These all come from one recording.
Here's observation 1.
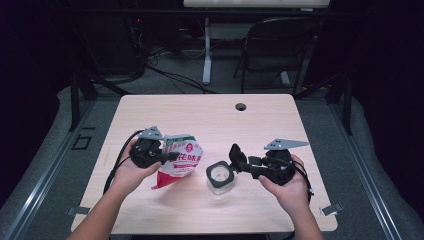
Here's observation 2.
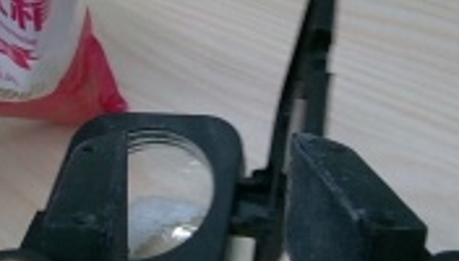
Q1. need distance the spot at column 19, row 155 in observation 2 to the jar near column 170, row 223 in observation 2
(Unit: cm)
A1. 11.1

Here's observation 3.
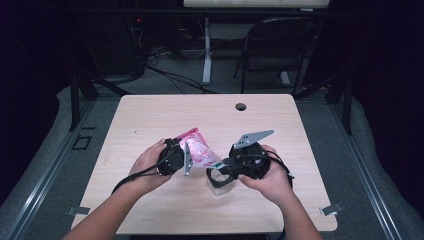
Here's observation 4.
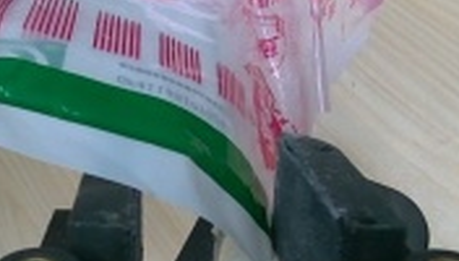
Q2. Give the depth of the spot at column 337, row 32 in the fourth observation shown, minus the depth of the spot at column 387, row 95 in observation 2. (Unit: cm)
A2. -16.7

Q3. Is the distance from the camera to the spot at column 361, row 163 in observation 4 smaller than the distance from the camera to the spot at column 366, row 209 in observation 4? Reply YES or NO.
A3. NO.

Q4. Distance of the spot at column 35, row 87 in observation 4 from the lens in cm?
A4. 11.4

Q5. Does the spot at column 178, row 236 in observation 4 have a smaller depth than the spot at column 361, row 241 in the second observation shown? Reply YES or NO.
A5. NO.

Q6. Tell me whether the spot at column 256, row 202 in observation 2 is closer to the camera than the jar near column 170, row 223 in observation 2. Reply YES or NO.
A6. YES.

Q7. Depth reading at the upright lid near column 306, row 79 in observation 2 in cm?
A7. 14.5

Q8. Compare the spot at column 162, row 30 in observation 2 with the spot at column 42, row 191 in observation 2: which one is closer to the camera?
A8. spot at column 42, row 191 in observation 2

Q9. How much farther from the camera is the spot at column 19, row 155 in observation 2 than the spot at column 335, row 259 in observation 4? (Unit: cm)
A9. 25.8

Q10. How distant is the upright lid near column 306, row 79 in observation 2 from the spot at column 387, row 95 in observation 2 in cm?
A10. 19.3

